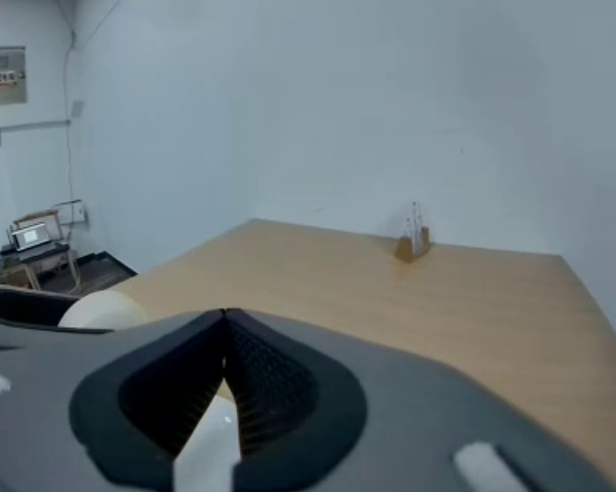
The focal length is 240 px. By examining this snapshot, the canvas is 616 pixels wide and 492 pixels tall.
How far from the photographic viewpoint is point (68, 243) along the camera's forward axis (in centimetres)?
117.0

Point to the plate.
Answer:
[204, 464]

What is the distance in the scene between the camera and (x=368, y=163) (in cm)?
65.4

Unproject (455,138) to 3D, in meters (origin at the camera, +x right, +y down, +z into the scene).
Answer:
(0.374, -0.240, 0.548)

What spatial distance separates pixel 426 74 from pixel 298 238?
549mm

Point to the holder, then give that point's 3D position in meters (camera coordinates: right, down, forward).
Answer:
[407, 249], at (0.231, 0.013, 0.584)

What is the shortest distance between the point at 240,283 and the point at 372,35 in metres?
0.694

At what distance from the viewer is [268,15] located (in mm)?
538

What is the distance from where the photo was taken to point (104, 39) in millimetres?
780

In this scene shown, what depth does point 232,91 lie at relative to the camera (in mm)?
695

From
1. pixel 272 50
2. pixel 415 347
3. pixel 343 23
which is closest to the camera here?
pixel 415 347

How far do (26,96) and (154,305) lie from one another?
7.025 ft

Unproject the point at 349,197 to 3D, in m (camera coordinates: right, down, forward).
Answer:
(0.124, -0.138, 0.713)

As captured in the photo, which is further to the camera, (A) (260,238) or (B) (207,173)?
(B) (207,173)

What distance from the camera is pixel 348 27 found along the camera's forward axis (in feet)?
1.652

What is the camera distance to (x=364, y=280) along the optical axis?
530mm

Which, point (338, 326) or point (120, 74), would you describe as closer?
point (338, 326)

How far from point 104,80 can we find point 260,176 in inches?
52.03

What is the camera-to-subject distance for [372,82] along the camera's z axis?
556mm
